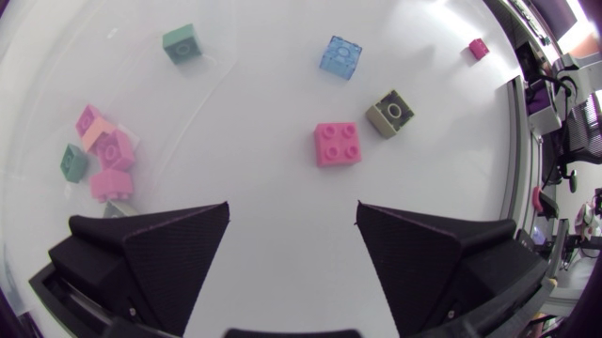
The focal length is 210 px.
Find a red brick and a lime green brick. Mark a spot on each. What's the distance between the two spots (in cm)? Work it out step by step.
Red brick: at (338, 144), depth ≈ 16.0 cm
Lime green brick: at (389, 114), depth ≈ 16.4 cm
Difference across the image ≈ 5.4 cm
Depth difference = 16.4 − 16.0 = 0.4 cm
Distance = √(difference across the image² + depth difference²) = √(5.4² + 0.4²) = 5.4 cm
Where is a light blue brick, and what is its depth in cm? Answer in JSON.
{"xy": [340, 56], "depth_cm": 17.7}
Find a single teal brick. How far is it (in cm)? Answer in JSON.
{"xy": [181, 42], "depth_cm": 16.4}
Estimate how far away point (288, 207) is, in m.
0.166
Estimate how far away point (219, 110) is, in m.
0.179
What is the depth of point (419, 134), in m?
0.187
